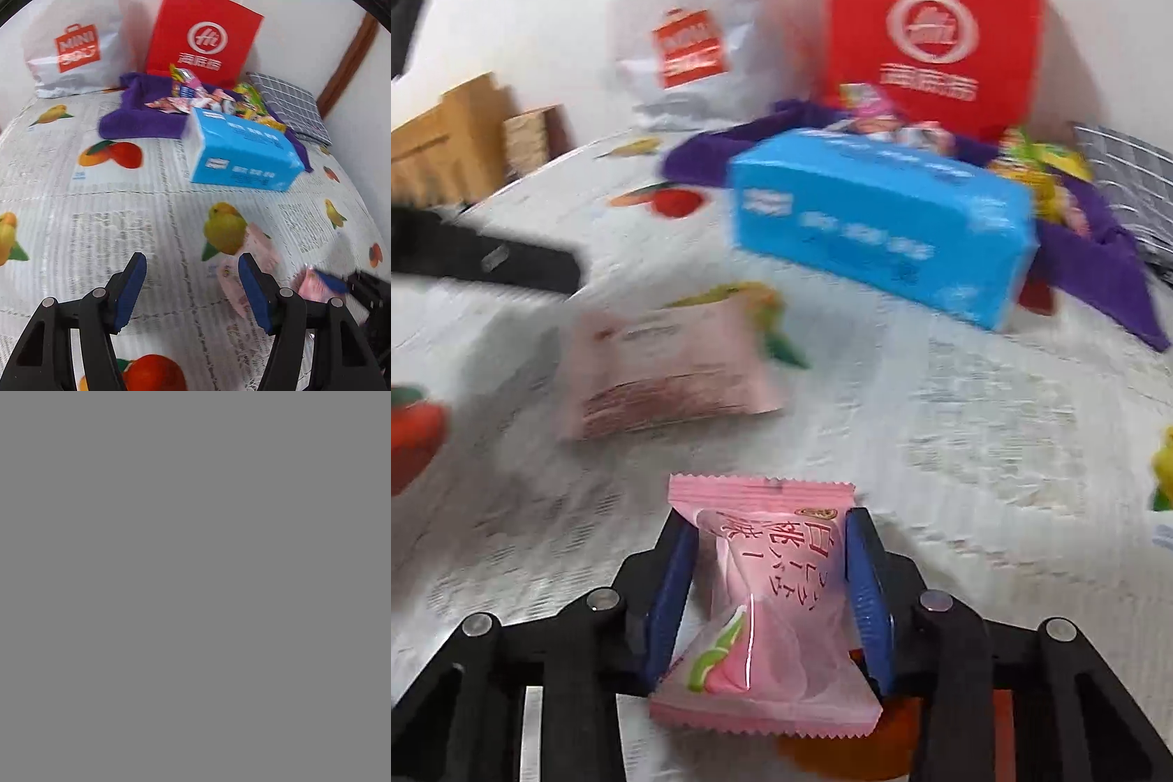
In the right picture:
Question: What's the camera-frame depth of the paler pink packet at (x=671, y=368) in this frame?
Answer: The distance between the lens and the paler pink packet at (x=671, y=368) is 15.2 cm.

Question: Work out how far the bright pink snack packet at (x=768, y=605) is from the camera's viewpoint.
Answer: The bright pink snack packet at (x=768, y=605) has a depth from the camera of 8.6 cm.

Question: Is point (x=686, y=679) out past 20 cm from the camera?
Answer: No

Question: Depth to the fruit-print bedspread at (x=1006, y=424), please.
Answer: From where the picture was taken, the fruit-print bedspread at (x=1006, y=424) is about 15.9 cm away.

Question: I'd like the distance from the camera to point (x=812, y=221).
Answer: Seen from the camera, point (x=812, y=221) lies at a depth of 21.0 cm.

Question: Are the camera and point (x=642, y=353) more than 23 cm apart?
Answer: No

